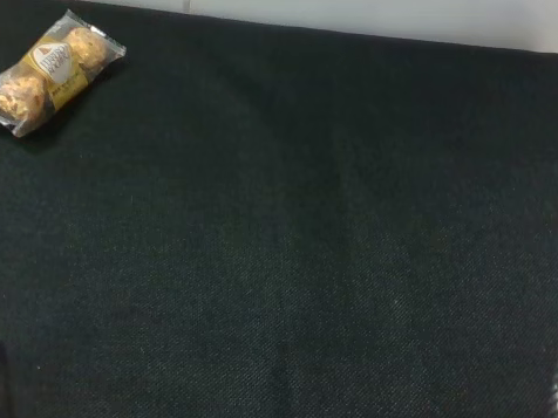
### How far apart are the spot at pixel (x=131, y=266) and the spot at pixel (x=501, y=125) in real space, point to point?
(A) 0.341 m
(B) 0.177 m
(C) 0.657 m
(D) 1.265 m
A

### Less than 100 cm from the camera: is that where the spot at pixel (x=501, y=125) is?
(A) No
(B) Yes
B

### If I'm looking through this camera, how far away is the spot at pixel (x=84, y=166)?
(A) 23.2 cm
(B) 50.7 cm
B

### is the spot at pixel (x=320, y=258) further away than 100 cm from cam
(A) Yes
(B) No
B

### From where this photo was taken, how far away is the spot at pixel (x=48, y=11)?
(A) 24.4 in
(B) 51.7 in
A

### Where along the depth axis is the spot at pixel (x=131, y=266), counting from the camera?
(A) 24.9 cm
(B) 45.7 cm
B

